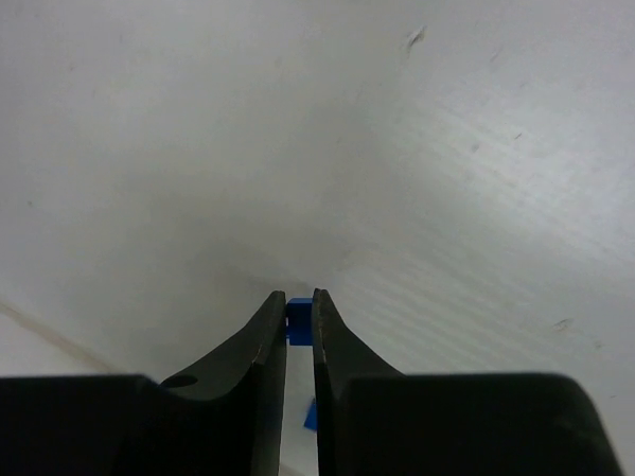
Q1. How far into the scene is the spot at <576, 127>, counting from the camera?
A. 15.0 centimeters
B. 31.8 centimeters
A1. A

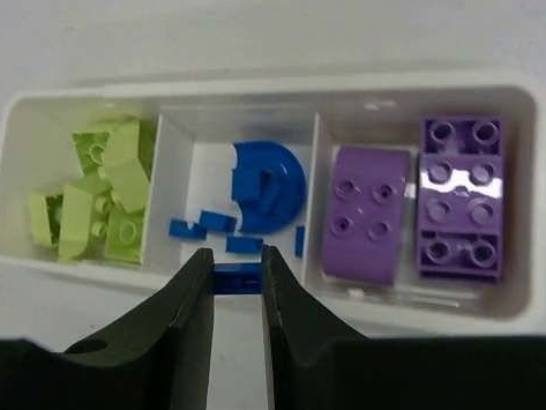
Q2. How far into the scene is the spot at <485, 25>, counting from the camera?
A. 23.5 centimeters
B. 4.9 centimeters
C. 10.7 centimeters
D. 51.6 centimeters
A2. A

